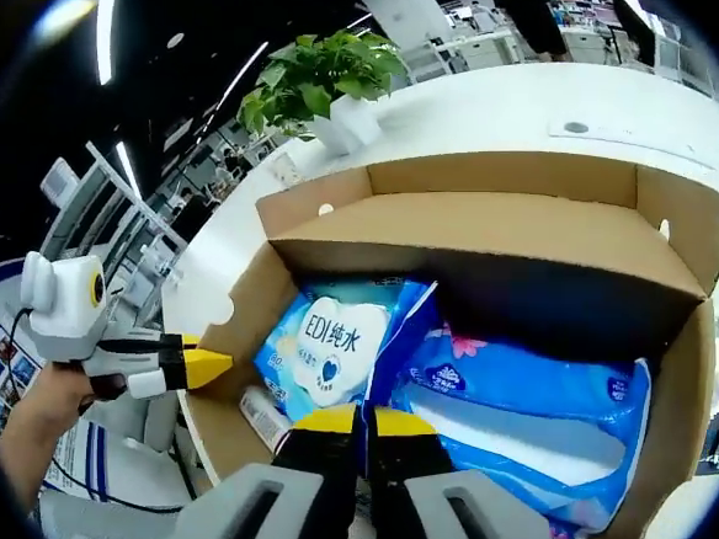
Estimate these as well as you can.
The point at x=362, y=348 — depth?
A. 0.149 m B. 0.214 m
A
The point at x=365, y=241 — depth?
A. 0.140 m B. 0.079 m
A
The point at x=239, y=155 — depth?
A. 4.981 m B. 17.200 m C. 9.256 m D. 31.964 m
A
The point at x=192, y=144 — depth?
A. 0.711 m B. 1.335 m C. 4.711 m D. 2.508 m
C
